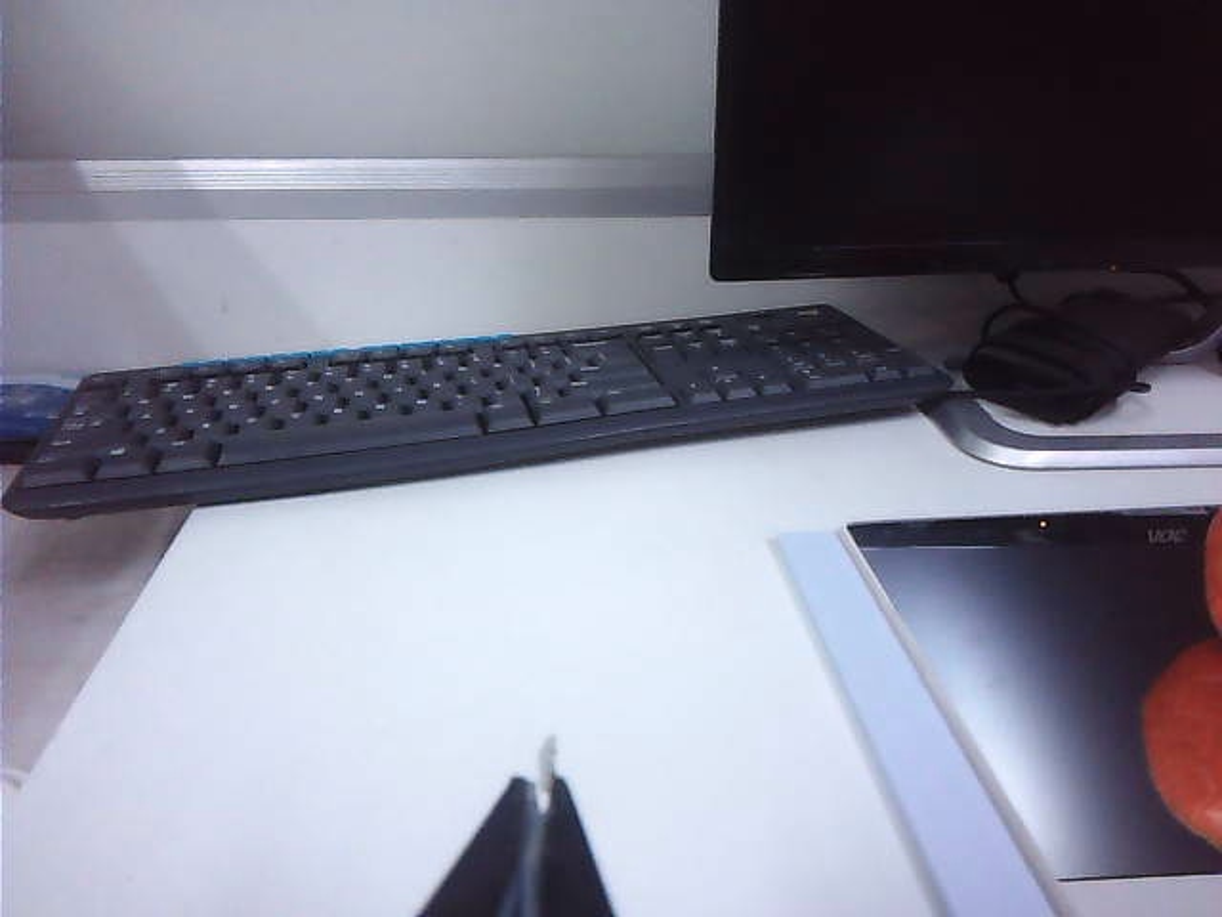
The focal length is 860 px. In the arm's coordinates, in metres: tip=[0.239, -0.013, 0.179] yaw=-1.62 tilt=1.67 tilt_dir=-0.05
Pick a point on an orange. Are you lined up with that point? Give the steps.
Orange: pixel (1194, 734)
Going straight down, the gripper lands: below the picture
Error right in the picture ≈ 0.179 m
Error up in the picture ≈ 0.134 m
Picture right, in the arm's axes = (cos(yaw), sin(yaw)) = (cos(-1.62), sin(-1.62)) = (-0.049, -0.999)
Picture up, in the arm's axes = (-sin(yaw), cos(yaw)) = (0.999, -0.049)
Move = error right × picture right + error up × picture up = 0.179 × (-0.049, -0.999) + 0.134 × (0.999, -0.049) = (0.125, -0.185) m
New position = tip + move = (0.239, -0.013) + (0.125, -0.185) = (0.364, -0.198) m
Distance to move = √(0.125² + (-0.185)²) = 0.223 m
Lined up (within 0.02 m)? 0.223 ≥ 0.02, so no
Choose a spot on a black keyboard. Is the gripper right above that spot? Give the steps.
Black keyboard: pixel (480, 392)
Going straight down, the gripper lands: below the picture
Error right in the picture ≈ -0.064 m
Error up in the picture ≈ 0.332 m
Picture right, in the arm's axes = (cos(yaw), sin(yaw)) = (cos(-1.62), sin(-1.62)) = (-0.049, -0.999)
Picture up, in the arm's axes = (-sin(yaw), cos(yaw)) = (0.999, -0.049)
Move = error right × picture right + error up × picture up = -0.064 × (-0.049, -0.999) + 0.332 × (0.999, -0.049) = (0.335, 0.048) m
New position = tip + move = (0.239, -0.013) + (0.335, 0.048) = (0.574, 0.035) m
Distance to move = √(0.335² + 0.048²) = 0.338 m
Lined up (within 0.02 m)? 0.338 ≥ 0.02, so no
